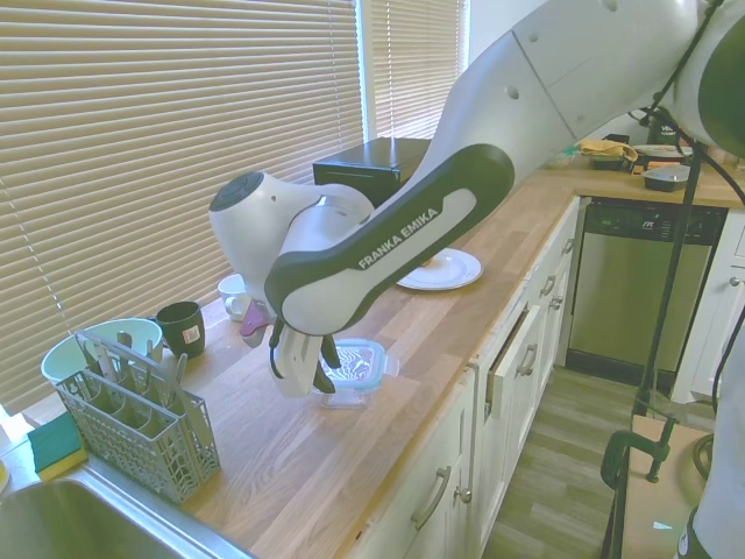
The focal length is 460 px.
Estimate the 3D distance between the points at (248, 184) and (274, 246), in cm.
7.1
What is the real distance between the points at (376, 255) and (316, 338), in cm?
26.1
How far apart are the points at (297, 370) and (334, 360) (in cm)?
16.4
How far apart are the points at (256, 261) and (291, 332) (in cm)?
11.0
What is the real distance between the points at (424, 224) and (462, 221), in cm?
3.3
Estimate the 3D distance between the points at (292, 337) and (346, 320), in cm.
14.5
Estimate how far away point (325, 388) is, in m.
0.704
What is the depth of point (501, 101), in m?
0.364
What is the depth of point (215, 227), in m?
0.496
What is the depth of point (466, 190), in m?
0.373
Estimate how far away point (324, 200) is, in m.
0.493
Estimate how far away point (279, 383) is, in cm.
56.9
